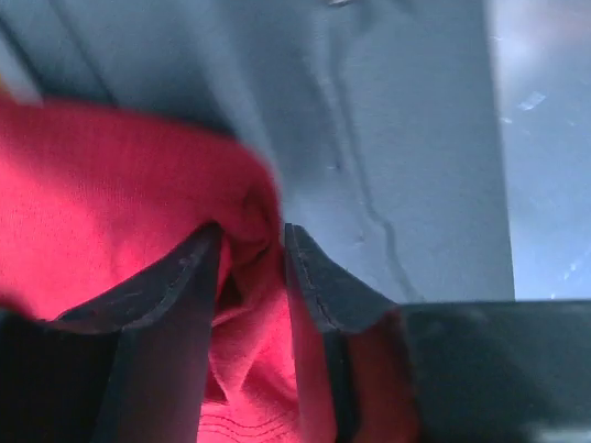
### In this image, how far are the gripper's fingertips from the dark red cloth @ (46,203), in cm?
6.6

